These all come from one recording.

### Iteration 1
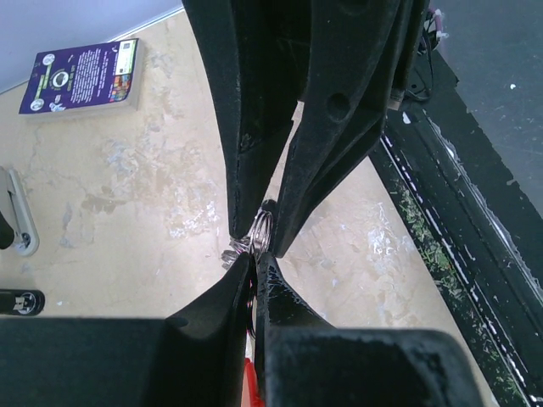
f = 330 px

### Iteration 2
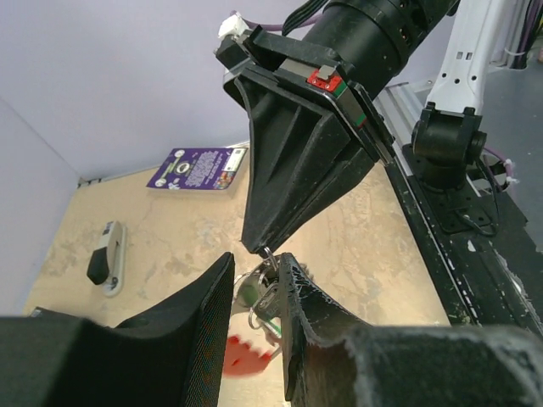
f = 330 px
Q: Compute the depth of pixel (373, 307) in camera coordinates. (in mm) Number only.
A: 448
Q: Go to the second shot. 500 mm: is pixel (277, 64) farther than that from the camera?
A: No.
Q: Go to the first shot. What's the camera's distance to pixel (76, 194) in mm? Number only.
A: 506
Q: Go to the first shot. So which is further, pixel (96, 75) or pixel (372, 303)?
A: pixel (96, 75)
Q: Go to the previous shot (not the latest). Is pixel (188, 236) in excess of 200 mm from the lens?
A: Yes.
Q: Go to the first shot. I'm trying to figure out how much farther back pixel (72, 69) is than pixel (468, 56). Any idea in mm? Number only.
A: 102
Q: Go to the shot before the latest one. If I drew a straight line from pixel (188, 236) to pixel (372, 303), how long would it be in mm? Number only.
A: 254
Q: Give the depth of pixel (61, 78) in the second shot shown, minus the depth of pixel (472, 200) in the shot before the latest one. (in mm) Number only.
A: 258
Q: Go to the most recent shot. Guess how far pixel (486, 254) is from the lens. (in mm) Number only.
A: 449
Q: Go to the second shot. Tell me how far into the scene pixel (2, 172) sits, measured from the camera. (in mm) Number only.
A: 642
